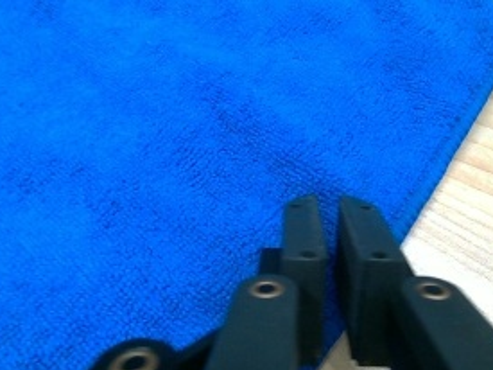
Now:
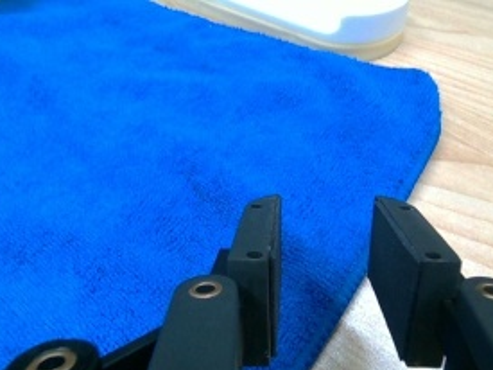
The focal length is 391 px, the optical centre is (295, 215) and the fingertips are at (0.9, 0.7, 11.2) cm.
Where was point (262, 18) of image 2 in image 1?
out of view
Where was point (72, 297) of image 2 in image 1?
[84, 231]
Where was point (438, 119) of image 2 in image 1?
out of view
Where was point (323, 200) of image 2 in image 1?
[366, 137]
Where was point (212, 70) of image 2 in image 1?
out of view
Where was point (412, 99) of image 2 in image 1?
[471, 25]
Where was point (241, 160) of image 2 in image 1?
[272, 88]
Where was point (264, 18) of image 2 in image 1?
out of view
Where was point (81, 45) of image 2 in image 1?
out of view
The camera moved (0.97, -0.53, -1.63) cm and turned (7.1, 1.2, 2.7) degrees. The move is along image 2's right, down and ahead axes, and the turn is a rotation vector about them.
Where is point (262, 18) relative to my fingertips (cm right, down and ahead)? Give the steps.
Same point in image 1: out of view, so can't triangulate
Depth ≈ 22.1 cm
Right of the camera = (x - centre x) × depth / focal length = (262 - 295) × 22.1 / 391 = -1.9 cm
Down from the camera = (y - centre y) × depth / focal length = (18 - 215) × 22.1 / 391 = -11.1 cm
Offset = (right, down, depth) - fingertips = (-1.9, -11.1, 22.1) - (0.9, 0.7, 11.2) = (-2.8, -11.8, 10.9) cm
Between the fingers? no
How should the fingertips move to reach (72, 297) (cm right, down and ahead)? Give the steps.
Same point in image 1: (84, 231)
Lens distortion: small
Without the rotation = (84, 231) rotated by (-7.1, -1.2, -2.7) degrees = (72, 291)
Shift in y = 291 - 297 = -6 px, too small to triangulate
Depth ≈ 13.2 cm
Right of the camera = (x - centre x) × depth / focal length = (72 - 295) × 13.2 / 391 = -7.5 cm
Down from the camera = (y - centre y) × depth / focal length = (297 - 215) × 13.2 / 391 = 2.8 cm
Offset = (right, down, depth) - fingertips = (-7.5, 2.8, 13.2) - (0.9, 0.7, 11.2) = (-8.4, 2.1, 2.0) cm
Between the fingers? no
